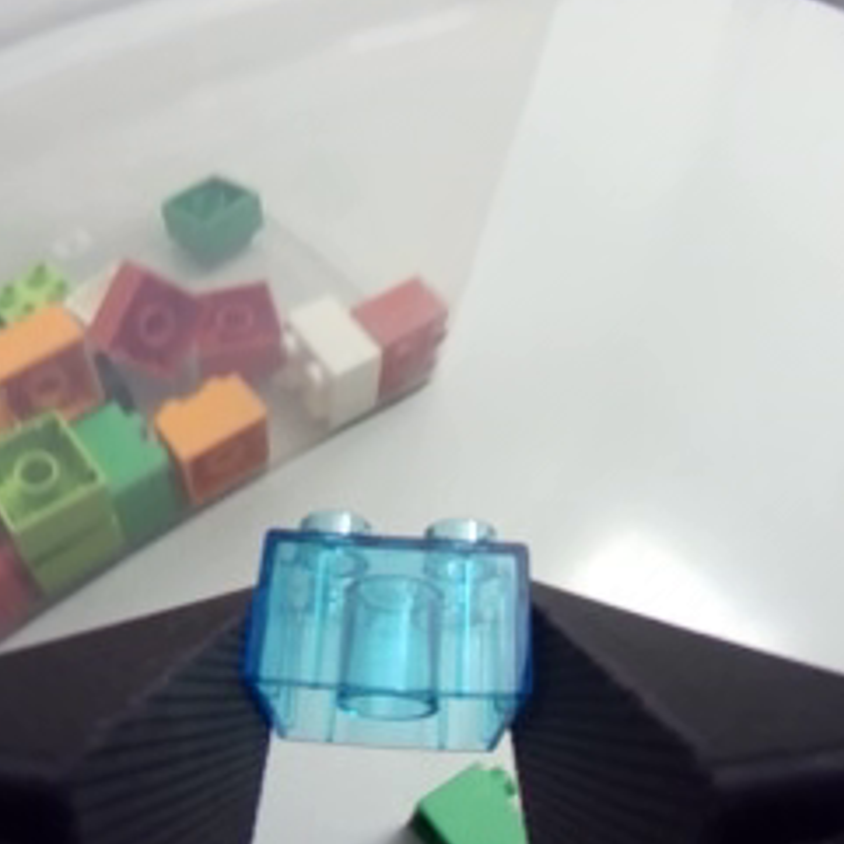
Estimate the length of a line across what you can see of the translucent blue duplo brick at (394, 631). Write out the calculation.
True span ~ 3.0 cm
Edges: (251, 623), (527, 639)
Apparent span = sqrt((527 - 251)**2 + (639 - 623)**2) = 276 px
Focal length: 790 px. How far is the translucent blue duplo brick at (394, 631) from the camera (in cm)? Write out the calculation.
Depth = focal length * true span / apparent span = 790 * 3.0 / 276 = 8.6 cm
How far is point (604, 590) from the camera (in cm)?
24.6
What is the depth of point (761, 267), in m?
0.364
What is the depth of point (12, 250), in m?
0.128
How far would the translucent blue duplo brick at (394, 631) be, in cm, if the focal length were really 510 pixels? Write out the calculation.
Depth = focal length * true span / apparent span = 510 * 3.0 / 276 = 5.5 cm
